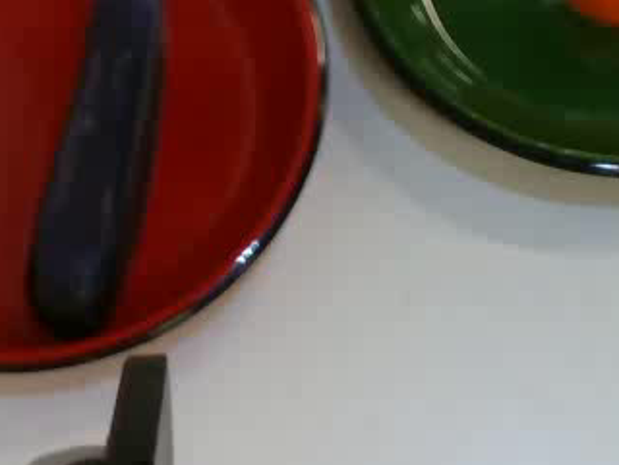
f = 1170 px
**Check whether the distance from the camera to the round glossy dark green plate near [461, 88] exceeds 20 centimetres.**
Yes

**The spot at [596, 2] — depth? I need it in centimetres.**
48.6 centimetres

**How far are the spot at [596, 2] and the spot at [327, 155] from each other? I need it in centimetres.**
12.5 centimetres

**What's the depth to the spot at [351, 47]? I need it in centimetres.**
50.6 centimetres

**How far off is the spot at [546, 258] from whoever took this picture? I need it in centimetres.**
47.5 centimetres

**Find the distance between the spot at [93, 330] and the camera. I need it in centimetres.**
45.0 centimetres

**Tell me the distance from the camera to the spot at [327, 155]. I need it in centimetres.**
49.0 centimetres

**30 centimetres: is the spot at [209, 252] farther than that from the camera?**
Yes

